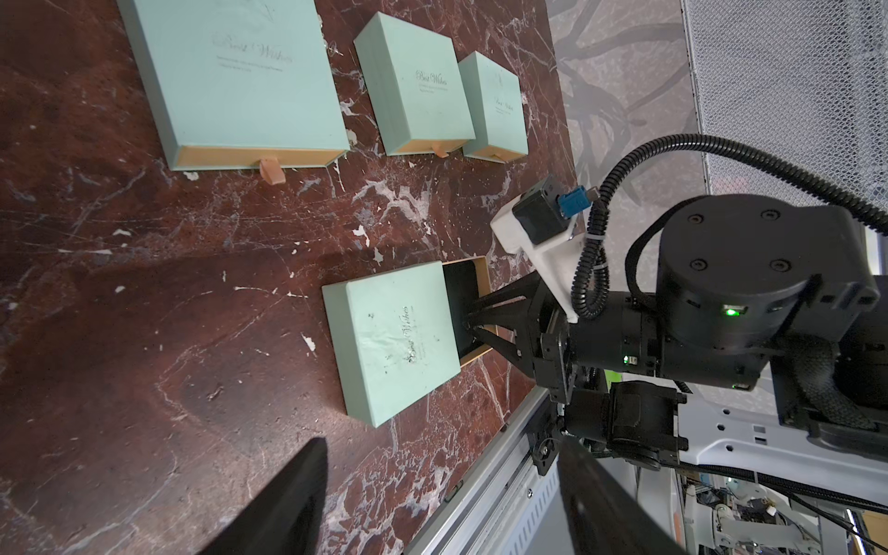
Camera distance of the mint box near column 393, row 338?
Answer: 218 millimetres
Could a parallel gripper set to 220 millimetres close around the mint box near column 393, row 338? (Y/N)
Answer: Y
